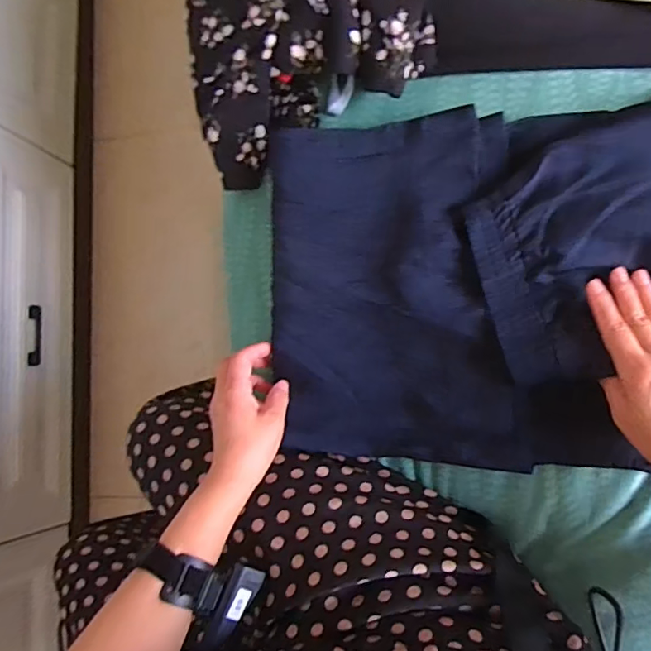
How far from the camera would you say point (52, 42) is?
1.172 m

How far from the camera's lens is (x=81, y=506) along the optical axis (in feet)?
3.602

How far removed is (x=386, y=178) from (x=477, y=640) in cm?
39.5

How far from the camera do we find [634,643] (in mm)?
407

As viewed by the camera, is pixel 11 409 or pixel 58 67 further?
pixel 58 67

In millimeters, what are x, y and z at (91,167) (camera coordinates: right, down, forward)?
(-525, -354, 1317)

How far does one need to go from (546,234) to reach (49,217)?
101.5 centimetres

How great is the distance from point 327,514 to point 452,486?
12.6 centimetres

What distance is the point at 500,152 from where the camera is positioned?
46.6 cm

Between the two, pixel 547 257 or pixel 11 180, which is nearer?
pixel 547 257

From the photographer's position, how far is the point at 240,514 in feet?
1.543

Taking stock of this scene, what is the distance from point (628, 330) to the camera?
38.2 cm

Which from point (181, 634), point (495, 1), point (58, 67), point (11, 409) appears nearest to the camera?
point (181, 634)

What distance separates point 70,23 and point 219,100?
2.893 ft

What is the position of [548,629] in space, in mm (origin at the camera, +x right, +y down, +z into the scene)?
(168, 229, 358)

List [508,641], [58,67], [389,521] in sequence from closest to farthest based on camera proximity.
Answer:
1. [508,641]
2. [389,521]
3. [58,67]

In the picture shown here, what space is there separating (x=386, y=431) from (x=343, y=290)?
14.2 centimetres

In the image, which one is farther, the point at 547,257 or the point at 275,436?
the point at 275,436

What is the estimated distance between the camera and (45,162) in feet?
3.754

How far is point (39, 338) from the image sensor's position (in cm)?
106.5

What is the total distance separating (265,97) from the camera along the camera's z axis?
550mm

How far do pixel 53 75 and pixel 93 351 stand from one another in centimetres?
56.9

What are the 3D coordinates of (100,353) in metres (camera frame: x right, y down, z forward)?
(-0.506, 0.072, 1.278)
